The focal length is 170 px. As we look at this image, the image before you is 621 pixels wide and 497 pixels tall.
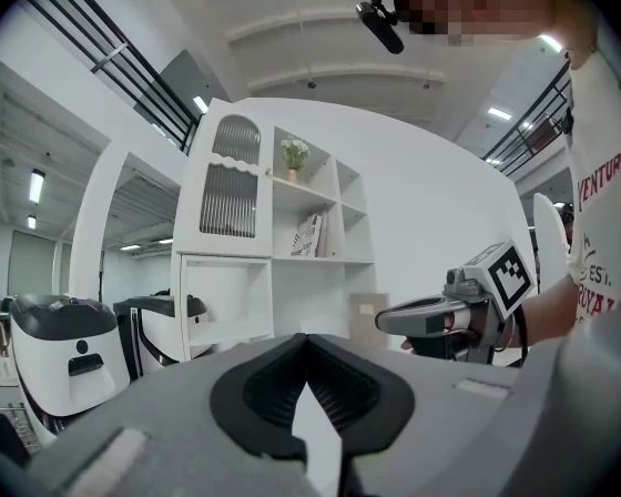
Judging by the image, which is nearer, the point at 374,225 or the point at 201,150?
the point at 201,150

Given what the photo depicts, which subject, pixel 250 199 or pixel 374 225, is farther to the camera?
pixel 374 225

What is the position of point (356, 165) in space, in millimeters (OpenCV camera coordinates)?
(359, -643, 1215)

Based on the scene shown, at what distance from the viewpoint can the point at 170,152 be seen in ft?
4.726

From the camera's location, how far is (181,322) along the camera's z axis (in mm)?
358

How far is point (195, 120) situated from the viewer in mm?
1952

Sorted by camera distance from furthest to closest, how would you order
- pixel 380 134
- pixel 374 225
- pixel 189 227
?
pixel 380 134
pixel 374 225
pixel 189 227

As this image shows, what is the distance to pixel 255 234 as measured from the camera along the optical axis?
21.16 inches

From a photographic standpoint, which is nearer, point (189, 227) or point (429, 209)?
point (189, 227)

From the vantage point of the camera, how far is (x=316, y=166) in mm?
1007

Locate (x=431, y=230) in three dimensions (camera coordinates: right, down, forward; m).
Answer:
(0.802, -0.126, 0.977)

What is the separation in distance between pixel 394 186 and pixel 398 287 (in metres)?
0.716

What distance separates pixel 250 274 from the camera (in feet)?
2.198

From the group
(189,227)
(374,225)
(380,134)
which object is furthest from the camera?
(380,134)

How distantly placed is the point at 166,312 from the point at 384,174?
5.832 ft

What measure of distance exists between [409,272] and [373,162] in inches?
34.79

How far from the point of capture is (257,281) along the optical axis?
607 millimetres

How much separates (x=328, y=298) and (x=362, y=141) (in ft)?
4.456

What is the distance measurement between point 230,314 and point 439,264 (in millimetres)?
1556

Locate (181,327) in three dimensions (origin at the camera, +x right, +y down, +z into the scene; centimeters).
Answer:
(-34.9, 21.4, 35.4)

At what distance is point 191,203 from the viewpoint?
16.40 inches

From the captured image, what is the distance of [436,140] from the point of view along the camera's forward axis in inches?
53.92

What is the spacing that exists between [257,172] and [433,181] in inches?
52.24
